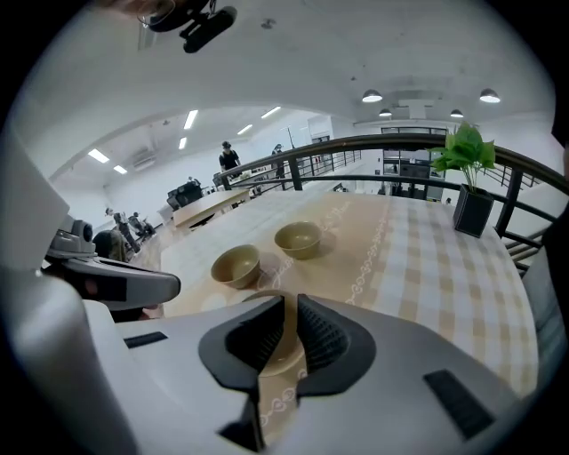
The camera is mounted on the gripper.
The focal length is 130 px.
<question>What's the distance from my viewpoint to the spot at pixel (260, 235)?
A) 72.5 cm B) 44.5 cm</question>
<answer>B</answer>
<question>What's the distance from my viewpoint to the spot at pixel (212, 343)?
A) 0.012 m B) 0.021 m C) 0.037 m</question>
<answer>C</answer>
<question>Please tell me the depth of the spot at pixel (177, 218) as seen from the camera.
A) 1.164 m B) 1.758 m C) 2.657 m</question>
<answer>A</answer>
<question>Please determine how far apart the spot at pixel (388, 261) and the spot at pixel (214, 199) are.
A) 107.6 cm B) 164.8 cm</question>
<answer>B</answer>
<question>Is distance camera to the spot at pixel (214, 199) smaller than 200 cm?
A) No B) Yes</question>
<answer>B</answer>
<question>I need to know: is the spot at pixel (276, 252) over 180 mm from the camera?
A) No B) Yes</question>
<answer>B</answer>
